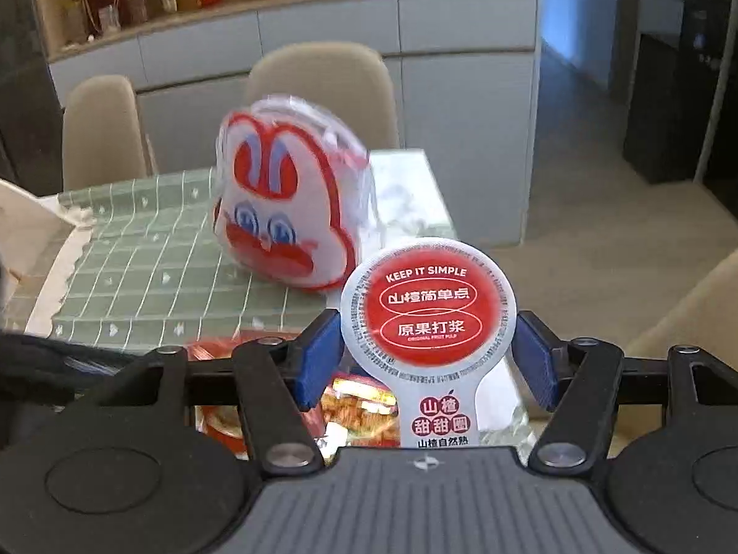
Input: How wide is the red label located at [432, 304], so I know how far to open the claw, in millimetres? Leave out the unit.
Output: 42
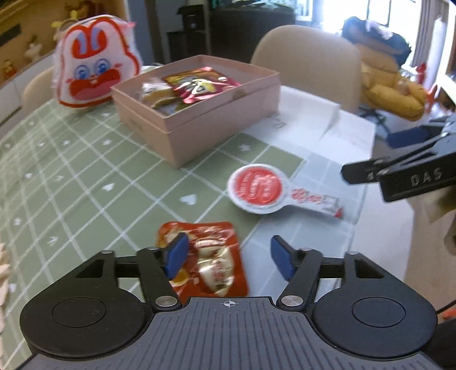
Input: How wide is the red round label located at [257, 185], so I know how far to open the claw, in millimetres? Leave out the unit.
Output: 46
